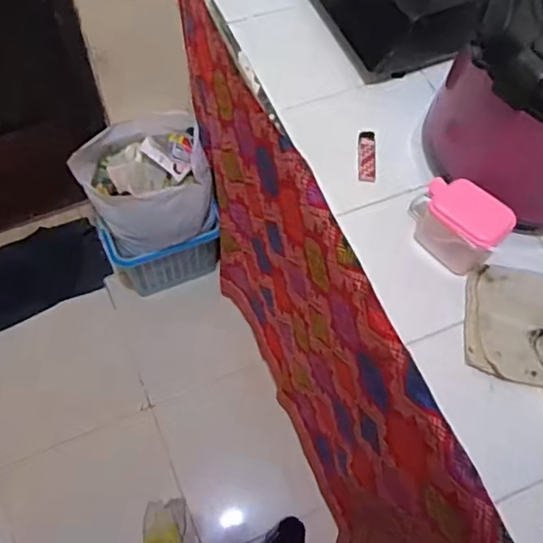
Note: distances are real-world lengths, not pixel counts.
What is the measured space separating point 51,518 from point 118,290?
71.7 centimetres

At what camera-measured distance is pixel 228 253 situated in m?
1.303

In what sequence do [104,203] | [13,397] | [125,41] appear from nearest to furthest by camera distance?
[125,41] < [104,203] < [13,397]

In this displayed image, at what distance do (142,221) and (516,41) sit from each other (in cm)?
82.2

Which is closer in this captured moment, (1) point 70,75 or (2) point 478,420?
(2) point 478,420

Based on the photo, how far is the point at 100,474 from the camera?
1.634 metres

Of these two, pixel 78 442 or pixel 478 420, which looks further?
pixel 78 442

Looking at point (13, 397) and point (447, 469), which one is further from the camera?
point (13, 397)

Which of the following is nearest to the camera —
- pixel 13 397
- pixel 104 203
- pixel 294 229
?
pixel 294 229

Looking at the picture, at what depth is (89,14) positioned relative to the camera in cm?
101.6

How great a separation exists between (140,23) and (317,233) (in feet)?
1.980

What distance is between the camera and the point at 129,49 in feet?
3.581

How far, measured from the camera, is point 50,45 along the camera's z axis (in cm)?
134.4

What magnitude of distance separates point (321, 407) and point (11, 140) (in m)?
1.048

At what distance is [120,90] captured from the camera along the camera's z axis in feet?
3.797

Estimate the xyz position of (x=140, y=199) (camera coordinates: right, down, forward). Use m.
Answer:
(-0.283, -0.156, 1.162)

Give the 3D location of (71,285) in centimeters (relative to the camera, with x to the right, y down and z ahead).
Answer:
(-55.6, 4.0, 148.4)

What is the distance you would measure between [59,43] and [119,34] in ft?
1.271

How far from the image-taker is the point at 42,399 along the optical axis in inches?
63.53

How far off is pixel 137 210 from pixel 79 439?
85.3cm

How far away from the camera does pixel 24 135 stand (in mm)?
1425

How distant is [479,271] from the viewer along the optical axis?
2.260ft

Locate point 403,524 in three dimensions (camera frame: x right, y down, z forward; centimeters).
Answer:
(19.9, 38.0, 80.5)
